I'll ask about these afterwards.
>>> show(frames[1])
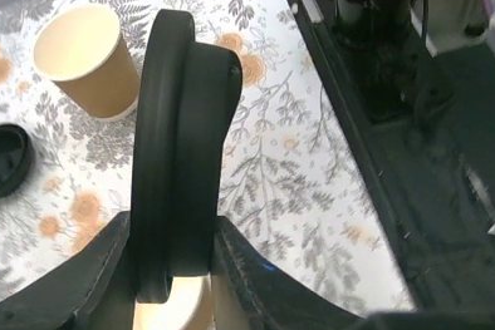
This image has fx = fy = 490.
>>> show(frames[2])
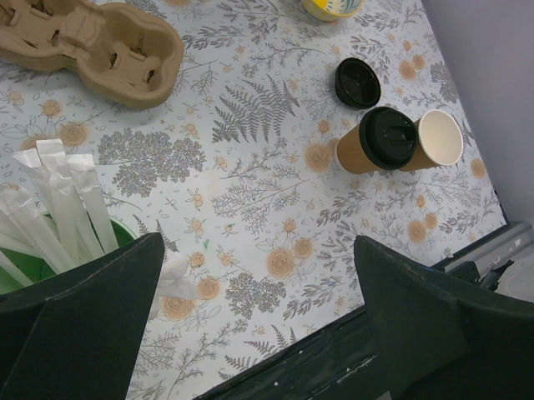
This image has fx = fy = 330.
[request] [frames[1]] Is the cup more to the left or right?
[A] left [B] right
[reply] A
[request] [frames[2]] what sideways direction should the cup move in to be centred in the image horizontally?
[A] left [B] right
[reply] A
